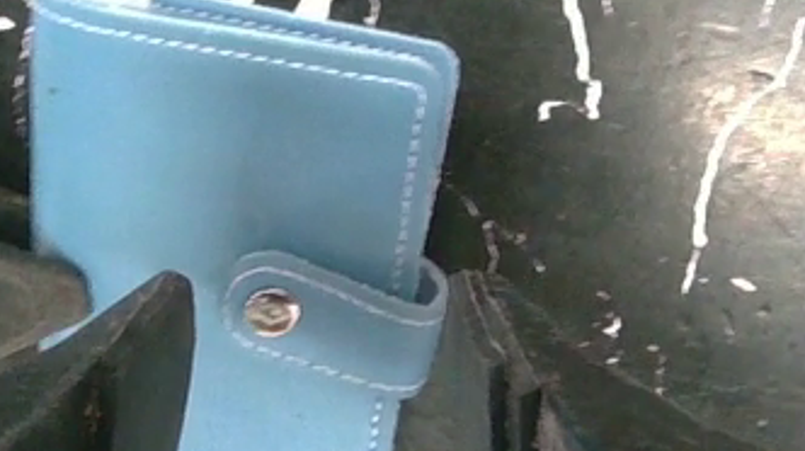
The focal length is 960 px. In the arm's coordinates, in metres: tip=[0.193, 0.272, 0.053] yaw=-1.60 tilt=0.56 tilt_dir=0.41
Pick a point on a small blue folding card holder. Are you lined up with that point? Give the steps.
Small blue folding card holder: pixel (248, 149)
Going straight down, the gripper lands at: (348, 238)
Error right in the image: about -0.017 m
Error up in the image: about 0.015 m
Image right, in the arm's axes = (cos(yaw), sin(yaw)) = (cos(-1.60), sin(-1.60)) = (-0.029, -1.000)
Image up, in the arm's axes = (-sin(yaw), cos(yaw)) = (1.000, -0.029)
Move = error right * image right + error up * image up = -0.017 * (-0.029, -1.000) + 0.015 * (1.000, -0.029) = (0.015, 0.017) m
Target = tip + move = (0.193, 0.272) + (0.015, 0.017) = (0.208, 0.289) m
Length of the move = sqrt(0.015^2 + 0.017^2) = 0.023 m
Lined up (within 0.02 m)? 0.023 >= 0.02, so no
